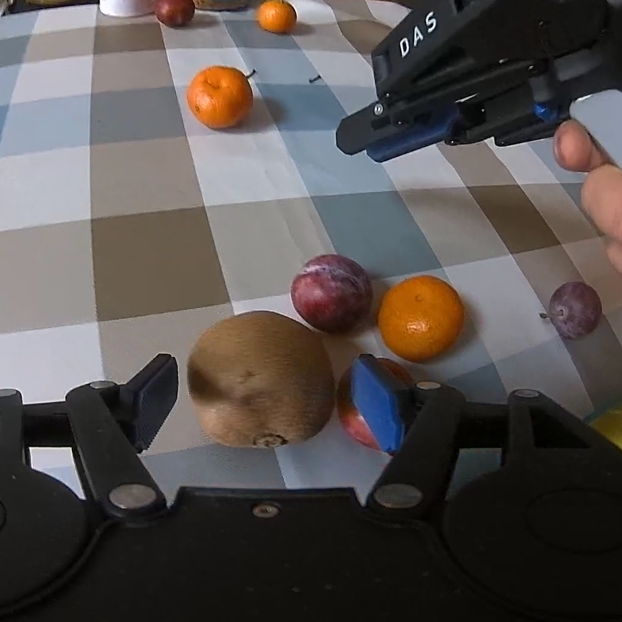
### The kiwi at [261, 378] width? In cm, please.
About 4.8 centimeters

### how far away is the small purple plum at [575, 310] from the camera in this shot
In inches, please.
About 8.4 inches

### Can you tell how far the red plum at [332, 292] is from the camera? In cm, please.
About 19.1 centimeters

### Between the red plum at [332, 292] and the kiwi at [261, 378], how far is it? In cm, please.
About 6.7 centimeters

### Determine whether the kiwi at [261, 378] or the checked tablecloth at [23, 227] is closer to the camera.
The kiwi

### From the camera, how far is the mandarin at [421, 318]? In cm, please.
About 18.8 centimeters

